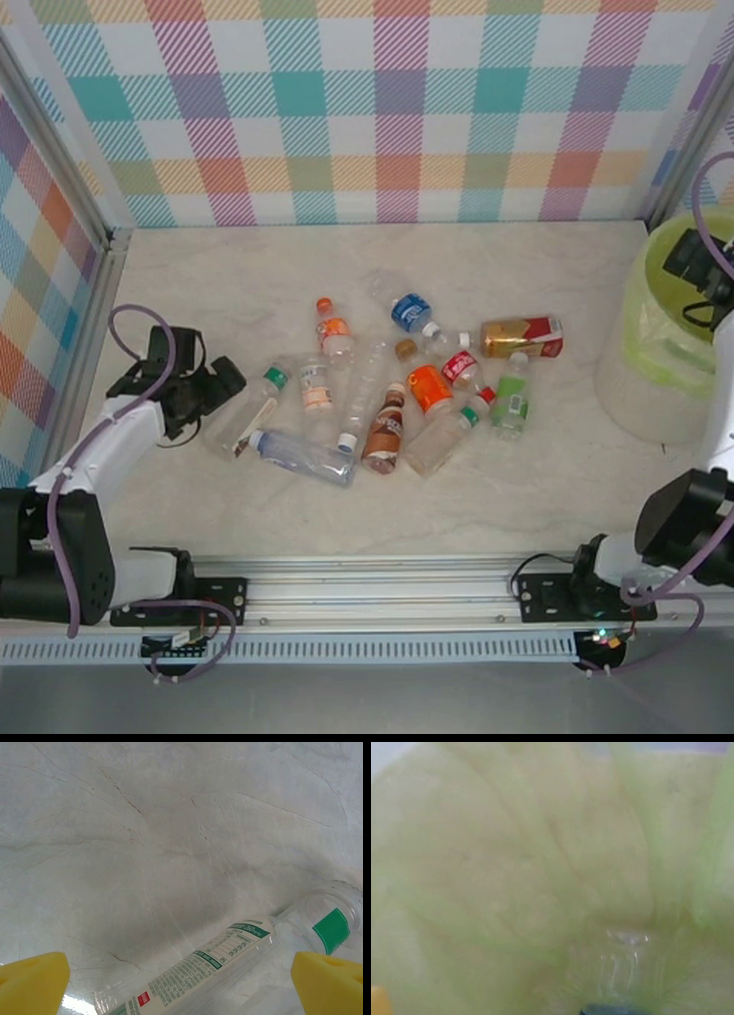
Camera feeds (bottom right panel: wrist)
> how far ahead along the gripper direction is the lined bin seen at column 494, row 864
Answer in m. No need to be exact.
0.12 m.
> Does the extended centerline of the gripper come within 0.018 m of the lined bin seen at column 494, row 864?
no
